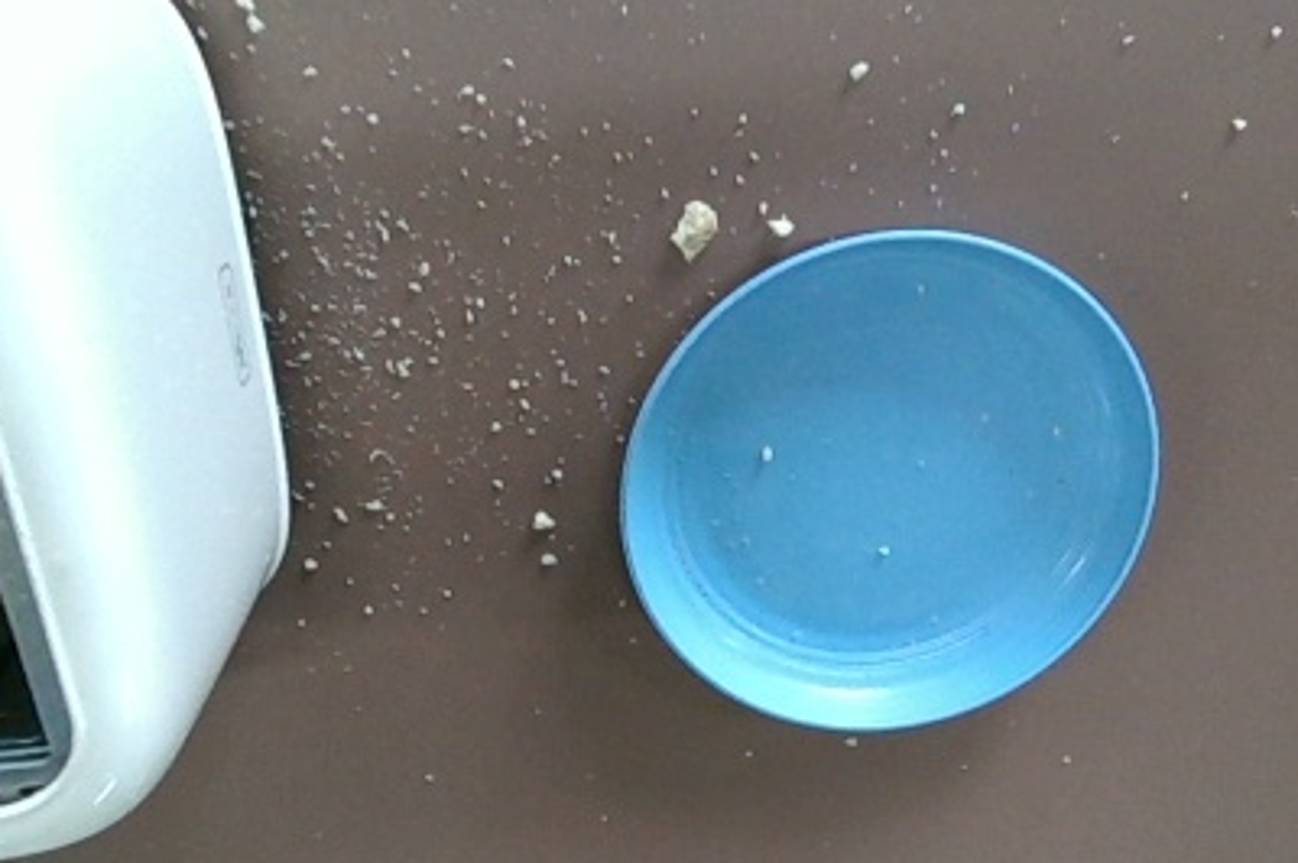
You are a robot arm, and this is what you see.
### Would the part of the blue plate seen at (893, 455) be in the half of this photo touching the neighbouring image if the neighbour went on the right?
yes

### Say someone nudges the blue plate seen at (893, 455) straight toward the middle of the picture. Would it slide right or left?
left

